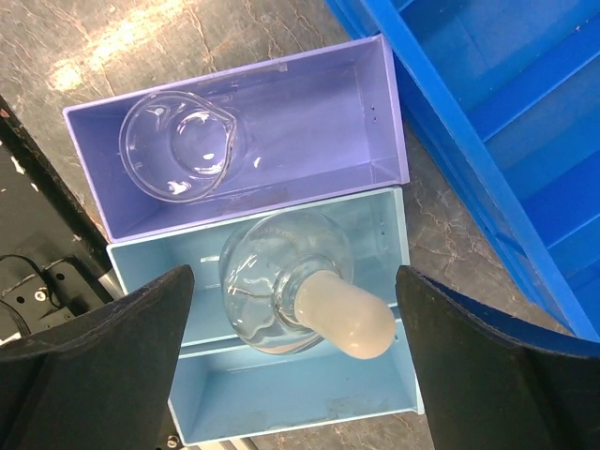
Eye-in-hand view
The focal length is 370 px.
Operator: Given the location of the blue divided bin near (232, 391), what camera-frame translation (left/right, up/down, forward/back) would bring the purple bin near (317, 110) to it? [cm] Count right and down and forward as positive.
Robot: -6.6, 21.1, 4.2
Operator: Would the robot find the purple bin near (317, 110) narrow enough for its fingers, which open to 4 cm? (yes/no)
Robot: No.
